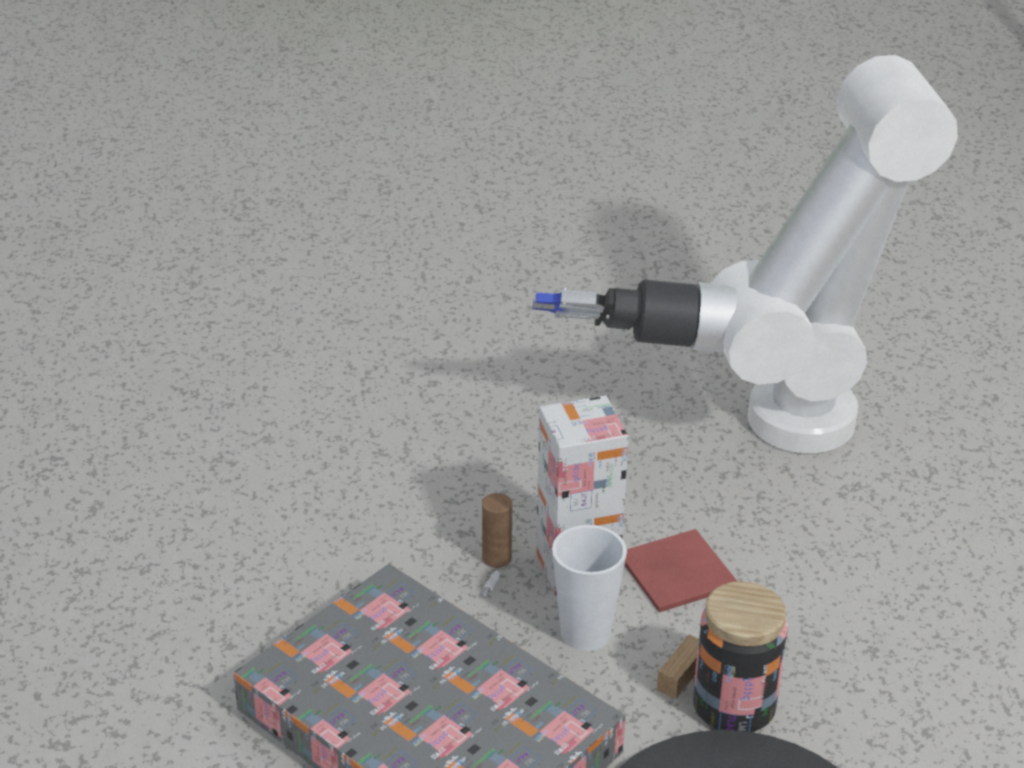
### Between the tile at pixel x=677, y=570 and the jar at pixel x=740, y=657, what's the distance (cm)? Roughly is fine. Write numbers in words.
twenty-five centimetres

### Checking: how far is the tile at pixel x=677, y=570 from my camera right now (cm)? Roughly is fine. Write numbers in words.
one hundred eighty centimetres

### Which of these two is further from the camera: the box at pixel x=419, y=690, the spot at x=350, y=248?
the spot at x=350, y=248

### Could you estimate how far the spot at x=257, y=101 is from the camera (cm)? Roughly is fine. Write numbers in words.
two hundred sixty-seven centimetres

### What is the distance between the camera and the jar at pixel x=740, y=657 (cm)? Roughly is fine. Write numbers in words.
one hundred fifty-seven centimetres

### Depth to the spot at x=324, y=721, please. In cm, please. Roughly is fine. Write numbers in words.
one hundred fifty-seven centimetres

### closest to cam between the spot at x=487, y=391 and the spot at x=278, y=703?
the spot at x=278, y=703

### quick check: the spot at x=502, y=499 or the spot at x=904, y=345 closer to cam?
the spot at x=502, y=499

